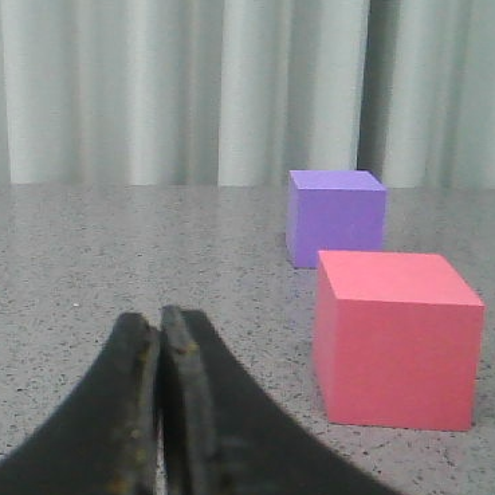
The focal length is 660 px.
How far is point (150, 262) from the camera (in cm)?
49.6
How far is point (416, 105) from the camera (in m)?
0.693
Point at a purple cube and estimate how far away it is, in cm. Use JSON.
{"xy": [337, 207], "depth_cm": 46.7}
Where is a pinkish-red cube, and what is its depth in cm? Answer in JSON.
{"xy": [396, 341], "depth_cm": 28.3}
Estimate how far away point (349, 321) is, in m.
0.283
